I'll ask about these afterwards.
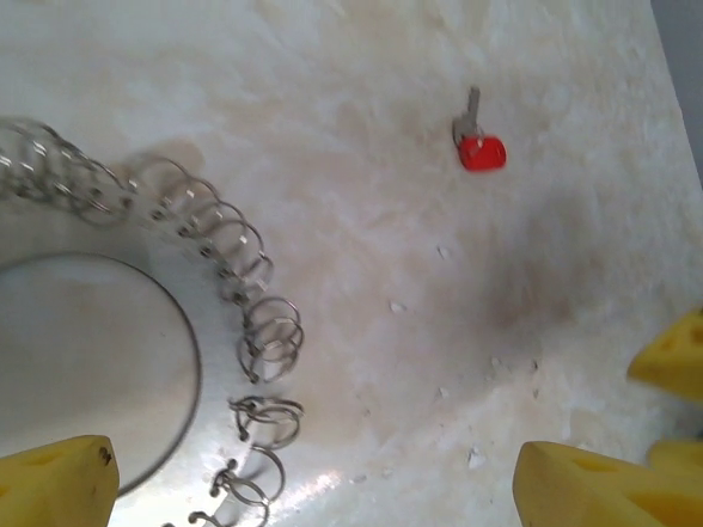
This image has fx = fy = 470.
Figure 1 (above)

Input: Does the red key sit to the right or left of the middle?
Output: right
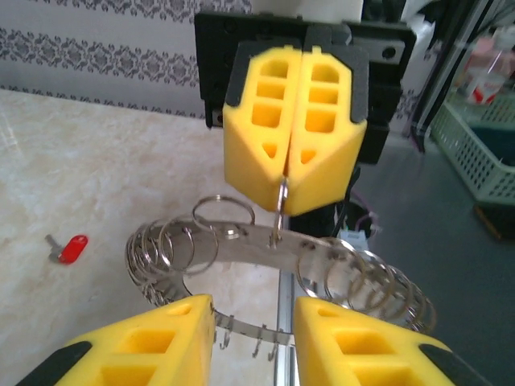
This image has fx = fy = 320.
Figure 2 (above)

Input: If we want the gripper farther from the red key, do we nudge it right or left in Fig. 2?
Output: right
